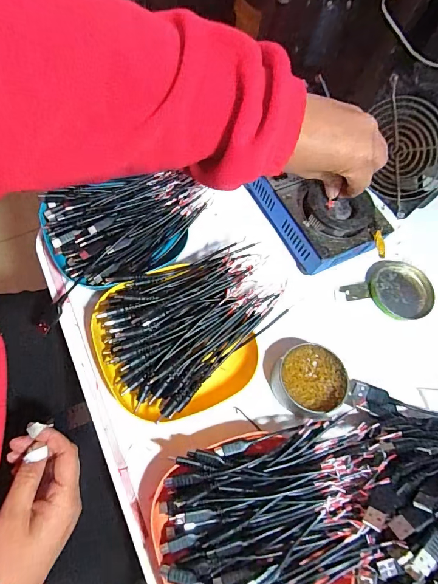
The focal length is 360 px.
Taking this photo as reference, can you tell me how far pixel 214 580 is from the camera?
254mm

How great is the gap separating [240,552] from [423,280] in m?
0.335

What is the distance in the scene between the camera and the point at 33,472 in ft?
0.935

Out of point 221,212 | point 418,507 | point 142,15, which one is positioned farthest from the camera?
point 221,212

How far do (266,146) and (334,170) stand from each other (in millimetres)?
69

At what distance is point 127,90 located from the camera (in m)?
0.254

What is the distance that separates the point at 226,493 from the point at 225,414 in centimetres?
7.3

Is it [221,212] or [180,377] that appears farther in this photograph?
[221,212]

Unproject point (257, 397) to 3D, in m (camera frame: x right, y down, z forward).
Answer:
(0.035, 0.101, 0.349)

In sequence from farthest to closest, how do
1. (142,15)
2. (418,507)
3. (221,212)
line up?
1. (221,212)
2. (418,507)
3. (142,15)

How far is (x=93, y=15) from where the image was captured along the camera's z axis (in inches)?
9.28

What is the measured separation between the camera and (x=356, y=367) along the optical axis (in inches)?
14.99

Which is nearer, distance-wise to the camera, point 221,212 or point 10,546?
point 10,546

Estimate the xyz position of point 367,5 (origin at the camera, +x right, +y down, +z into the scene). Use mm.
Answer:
(225, -445, 609)

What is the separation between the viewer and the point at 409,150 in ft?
1.407

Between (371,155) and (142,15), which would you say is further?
(371,155)

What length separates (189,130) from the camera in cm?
28.3

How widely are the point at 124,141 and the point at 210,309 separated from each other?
0.160 meters

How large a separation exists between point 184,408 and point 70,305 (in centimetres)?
15.3

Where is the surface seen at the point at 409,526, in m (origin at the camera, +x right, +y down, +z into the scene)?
(0.137, 0.172, 0.279)

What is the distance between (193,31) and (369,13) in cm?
50.5

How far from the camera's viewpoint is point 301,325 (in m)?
0.391

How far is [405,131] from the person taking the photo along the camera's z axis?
0.423m
